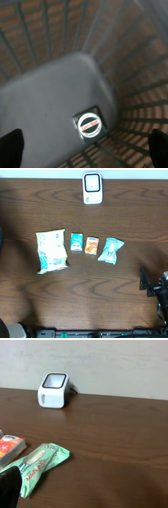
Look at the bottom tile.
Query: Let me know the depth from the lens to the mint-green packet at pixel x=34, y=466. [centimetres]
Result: 26.2cm
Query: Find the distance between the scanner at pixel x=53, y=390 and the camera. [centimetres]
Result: 47.8cm
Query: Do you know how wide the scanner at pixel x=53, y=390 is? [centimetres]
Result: 10.1cm
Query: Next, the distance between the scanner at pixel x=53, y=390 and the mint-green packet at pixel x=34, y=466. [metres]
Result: 0.281m
